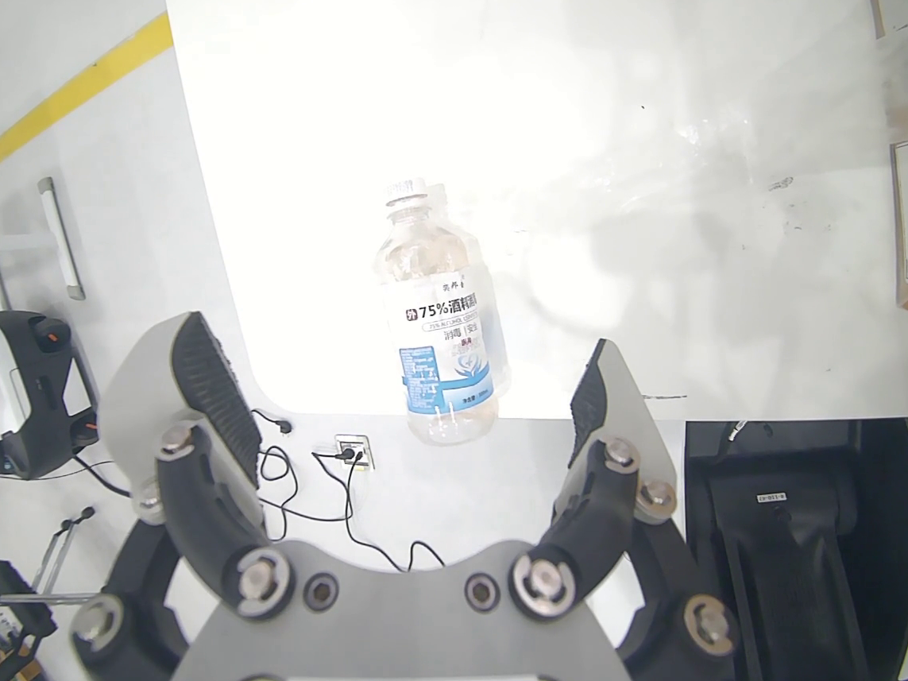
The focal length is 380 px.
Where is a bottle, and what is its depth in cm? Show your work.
Pixel: (423, 267)
Endpoints: (405, 181), (461, 442)
Span in pixels = √((461 − 405)² + (442 − 181)²) = 267 px
Actual span ≈ 17.6 cm
Depth = focal length × actual span ÷ span in pixels = 380 × 17.6 ÷ 267 = 25.0 cm
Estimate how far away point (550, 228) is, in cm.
25.6
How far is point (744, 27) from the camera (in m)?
0.191
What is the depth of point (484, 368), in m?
0.256
